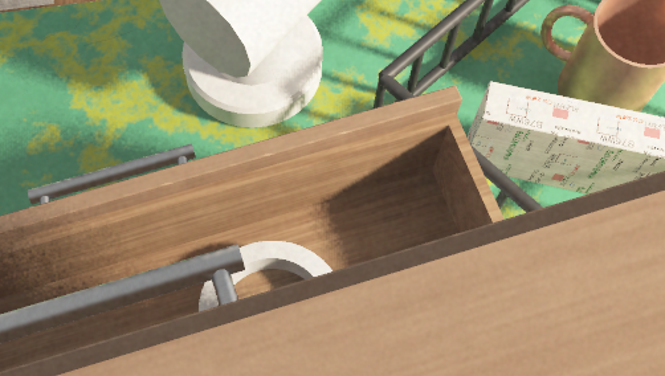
The spot at pixel <513, 196> nearer to the lens than the spot at pixel <0, 11>? True or false?
true

The box at <572, 139> nearer to the lens than the spot at pixel <89, 268>? True or false?
false

The spot at pixel <301, 141> nearer to the lens than the spot at pixel <433, 36>? True or false?
true

The spot at pixel <375, 223> nearer to the lens than the mug at <628, 33>? True or false?
true

distance the mug at <628, 33> and the box at <572, 139>
approximately 0.17 m

Camera distance of the spot at pixel <16, 27>?
approximately 0.84 m

How far off is the spot at pixel <16, 27> from the spot at pixel <513, 196>?
approximately 0.53 m

